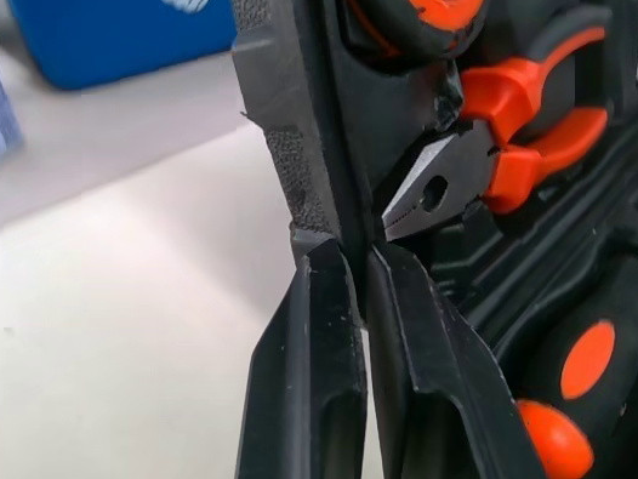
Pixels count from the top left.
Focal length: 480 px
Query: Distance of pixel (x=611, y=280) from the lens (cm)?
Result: Roughly 14.3 cm
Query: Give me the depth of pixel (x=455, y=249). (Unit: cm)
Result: Roughly 12.3 cm
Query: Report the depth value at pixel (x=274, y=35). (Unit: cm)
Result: Roughly 8.6 cm
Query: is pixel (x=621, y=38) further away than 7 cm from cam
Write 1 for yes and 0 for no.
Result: 1
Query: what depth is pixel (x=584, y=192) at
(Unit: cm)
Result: Roughly 15.6 cm
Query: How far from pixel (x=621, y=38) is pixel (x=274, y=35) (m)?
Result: Roughly 0.136 m
